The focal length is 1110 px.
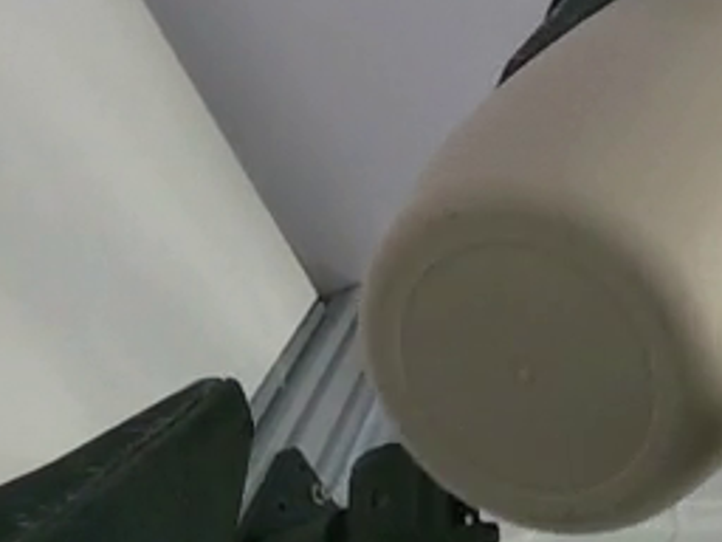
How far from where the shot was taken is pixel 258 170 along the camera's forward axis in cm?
84.3

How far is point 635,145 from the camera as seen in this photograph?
143mm

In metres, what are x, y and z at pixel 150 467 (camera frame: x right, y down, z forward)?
(-0.021, 0.020, 0.118)

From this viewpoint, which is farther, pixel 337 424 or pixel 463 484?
pixel 337 424

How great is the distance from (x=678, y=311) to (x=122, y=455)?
0.215ft

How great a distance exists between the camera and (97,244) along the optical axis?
0.642 m

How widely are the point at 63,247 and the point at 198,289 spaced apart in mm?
113

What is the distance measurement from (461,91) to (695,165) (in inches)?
26.64

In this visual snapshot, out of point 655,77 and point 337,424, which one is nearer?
point 655,77

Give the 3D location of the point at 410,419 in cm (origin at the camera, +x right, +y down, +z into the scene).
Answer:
(0.7, 2.1, 15.6)

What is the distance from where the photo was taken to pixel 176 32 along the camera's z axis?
805 mm

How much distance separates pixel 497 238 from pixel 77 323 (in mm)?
497

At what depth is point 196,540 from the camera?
5.22 inches

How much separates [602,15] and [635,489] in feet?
0.287

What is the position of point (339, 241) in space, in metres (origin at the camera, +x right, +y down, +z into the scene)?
(-0.014, -0.024, 0.890)

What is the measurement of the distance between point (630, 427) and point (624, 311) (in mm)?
17

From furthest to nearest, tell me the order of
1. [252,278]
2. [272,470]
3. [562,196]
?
[252,278], [272,470], [562,196]

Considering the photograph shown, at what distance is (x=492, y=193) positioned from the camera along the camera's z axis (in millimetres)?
137

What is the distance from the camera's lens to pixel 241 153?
32.68 inches

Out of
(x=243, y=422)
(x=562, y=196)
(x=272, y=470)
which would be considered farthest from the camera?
(x=272, y=470)

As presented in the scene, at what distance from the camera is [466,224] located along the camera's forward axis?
5.47 inches

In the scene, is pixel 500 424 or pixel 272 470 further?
pixel 272 470

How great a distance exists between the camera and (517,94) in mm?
161
